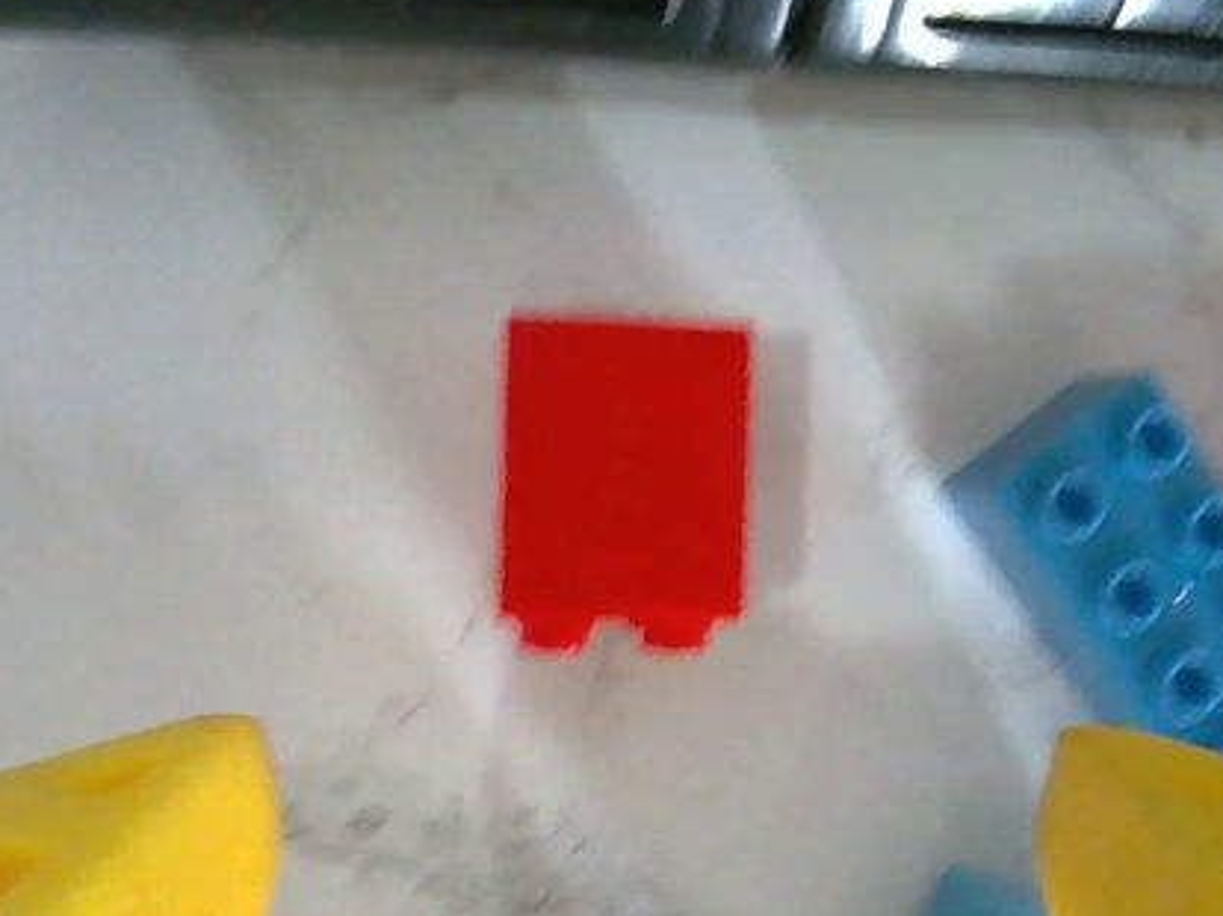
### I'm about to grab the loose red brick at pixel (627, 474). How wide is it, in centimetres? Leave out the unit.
3.1

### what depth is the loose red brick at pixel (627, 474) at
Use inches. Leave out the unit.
5.7

